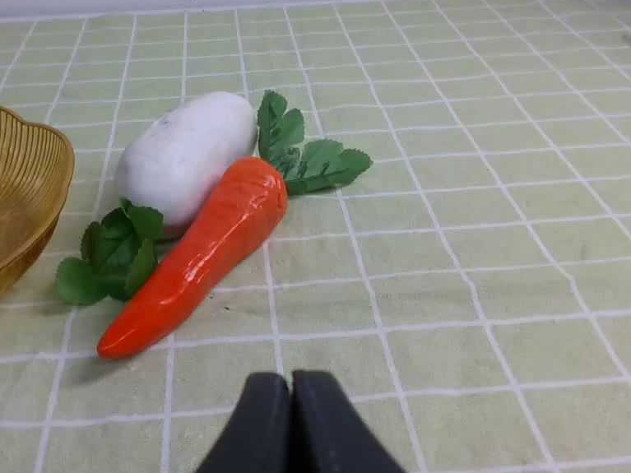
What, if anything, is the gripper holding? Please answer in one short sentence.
The gripper is not holding anything.
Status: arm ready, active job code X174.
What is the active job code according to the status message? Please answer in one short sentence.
The active job code is X174.
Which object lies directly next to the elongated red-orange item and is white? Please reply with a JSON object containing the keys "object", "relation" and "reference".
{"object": "white rounded vegetable-like item", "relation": "next to", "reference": "elongated red-orange item"}
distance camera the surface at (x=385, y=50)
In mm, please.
Approx. 653 mm.
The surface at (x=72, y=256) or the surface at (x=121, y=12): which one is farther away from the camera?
The surface at (x=121, y=12).
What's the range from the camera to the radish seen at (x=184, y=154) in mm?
Approx. 414 mm.
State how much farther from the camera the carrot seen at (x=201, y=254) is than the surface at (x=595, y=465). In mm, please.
Approx. 271 mm.
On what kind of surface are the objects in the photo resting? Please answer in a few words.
A pale green surface with white grid lines.
